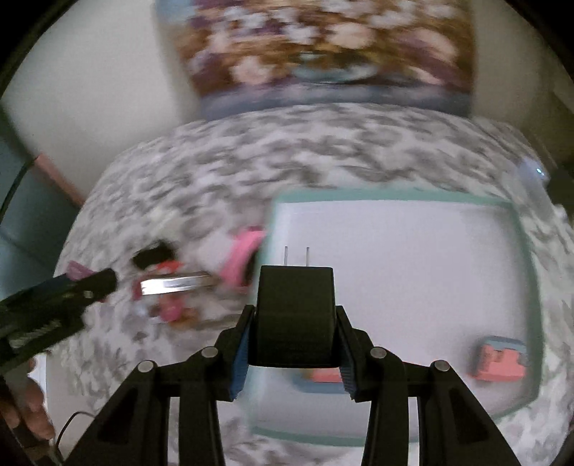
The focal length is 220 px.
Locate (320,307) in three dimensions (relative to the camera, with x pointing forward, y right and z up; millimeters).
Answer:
(99, 14, -25)

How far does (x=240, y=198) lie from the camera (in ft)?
0.92

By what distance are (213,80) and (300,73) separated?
189 millimetres

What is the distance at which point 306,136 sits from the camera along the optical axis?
313mm

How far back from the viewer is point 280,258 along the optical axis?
0.22 m

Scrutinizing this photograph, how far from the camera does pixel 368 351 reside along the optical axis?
0.07 meters

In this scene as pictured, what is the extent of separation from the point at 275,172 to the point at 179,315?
21.6 cm

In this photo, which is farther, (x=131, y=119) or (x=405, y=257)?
(x=131, y=119)

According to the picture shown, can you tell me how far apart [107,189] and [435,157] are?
0.76m

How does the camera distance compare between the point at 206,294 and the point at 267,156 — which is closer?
the point at 206,294

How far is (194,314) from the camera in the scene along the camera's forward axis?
21.4cm

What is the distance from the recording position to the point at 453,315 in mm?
159

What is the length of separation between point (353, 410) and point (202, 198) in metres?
0.32

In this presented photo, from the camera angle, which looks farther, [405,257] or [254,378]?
[405,257]

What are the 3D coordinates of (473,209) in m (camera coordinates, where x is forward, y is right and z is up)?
(0.191, 0.216, 0.051)

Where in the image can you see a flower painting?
(323,50)

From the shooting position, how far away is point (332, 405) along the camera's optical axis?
15.3 centimetres

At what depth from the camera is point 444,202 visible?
197mm
